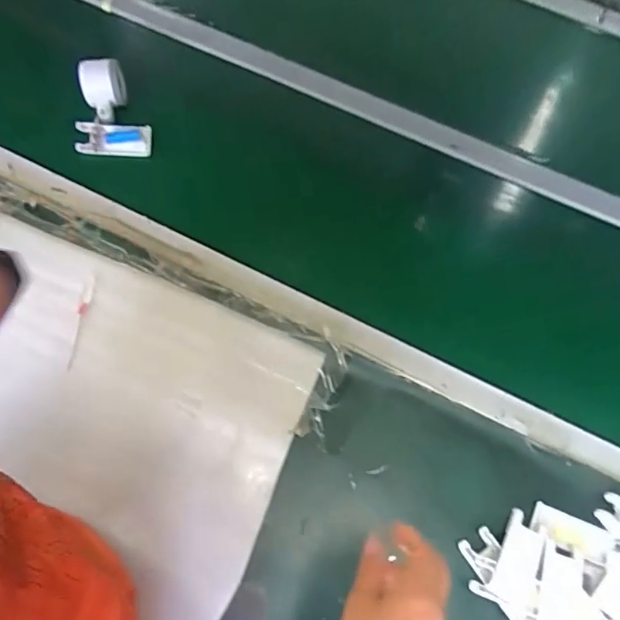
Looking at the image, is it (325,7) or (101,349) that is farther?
(325,7)

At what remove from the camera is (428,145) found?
801 millimetres

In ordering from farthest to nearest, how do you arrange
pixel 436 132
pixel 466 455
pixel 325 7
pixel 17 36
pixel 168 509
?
pixel 325 7 > pixel 17 36 > pixel 436 132 > pixel 466 455 > pixel 168 509

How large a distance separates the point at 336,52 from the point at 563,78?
49.0 centimetres

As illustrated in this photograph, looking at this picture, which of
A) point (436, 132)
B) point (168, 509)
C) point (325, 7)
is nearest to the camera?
point (168, 509)

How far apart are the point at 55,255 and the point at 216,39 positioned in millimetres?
431

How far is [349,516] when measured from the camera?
0.548 metres

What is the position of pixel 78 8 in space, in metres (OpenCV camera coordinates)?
(-0.385, -0.481, 0.870)

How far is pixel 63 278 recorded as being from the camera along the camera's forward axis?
62.6 cm

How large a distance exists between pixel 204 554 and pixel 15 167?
1.953 ft

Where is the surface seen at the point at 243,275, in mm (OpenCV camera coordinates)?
(-90, -39, 656)

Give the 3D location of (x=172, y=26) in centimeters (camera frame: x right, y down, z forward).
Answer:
(-21.9, -42.5, 82.5)

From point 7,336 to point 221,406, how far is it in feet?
0.913

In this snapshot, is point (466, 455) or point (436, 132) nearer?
point (466, 455)

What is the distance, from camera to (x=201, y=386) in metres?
0.579

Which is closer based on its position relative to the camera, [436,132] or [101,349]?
[101,349]

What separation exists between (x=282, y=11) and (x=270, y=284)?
0.836 m

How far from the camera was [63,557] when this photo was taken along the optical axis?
0.286 m

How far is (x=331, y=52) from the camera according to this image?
126.4 cm

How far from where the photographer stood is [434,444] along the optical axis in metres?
0.587

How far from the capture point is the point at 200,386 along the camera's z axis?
22.82 inches

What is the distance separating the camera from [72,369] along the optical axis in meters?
0.577

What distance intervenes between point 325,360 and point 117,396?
0.260 meters
